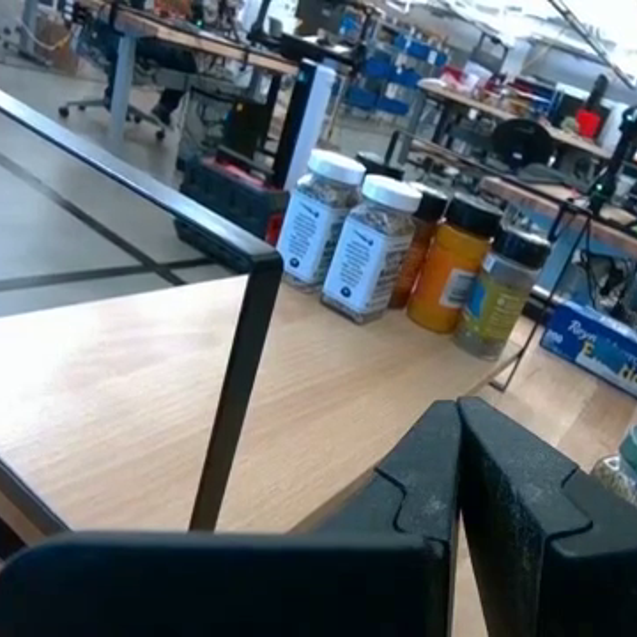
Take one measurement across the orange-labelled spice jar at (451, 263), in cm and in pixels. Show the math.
Real span ≈ 4.1 cm
Edges: (429, 253), (476, 274)
Apparent span = √((476 - 429)² + (274 - 253)²) = 51 px
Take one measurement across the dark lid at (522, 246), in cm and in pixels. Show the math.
Real span ≈ 4.0 cm
Edges: (497, 237), (545, 256)
Apparent span = √((545 - 497)² + (256 - 237)²) = 52 px
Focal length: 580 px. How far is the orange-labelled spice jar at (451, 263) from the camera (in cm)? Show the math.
Distance = focal length × real span / apparent span = 580 × 4.1 / 51 = 46.6 cm
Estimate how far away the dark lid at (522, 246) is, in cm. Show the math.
Distance = focal length × real span / apparent span = 580 × 4.0 / 52 = 44.6 cm
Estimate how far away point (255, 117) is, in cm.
335.6
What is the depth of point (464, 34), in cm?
437.5
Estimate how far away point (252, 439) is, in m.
0.287
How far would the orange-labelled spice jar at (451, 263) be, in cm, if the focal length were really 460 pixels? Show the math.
Distance = focal length × real span / apparent span = 460 × 4.1 / 51 = 37.0 cm
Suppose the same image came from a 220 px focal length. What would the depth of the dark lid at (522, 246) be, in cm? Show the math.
Distance = focal length × real span / apparent span = 220 × 4.0 / 52 = 16.9 cm
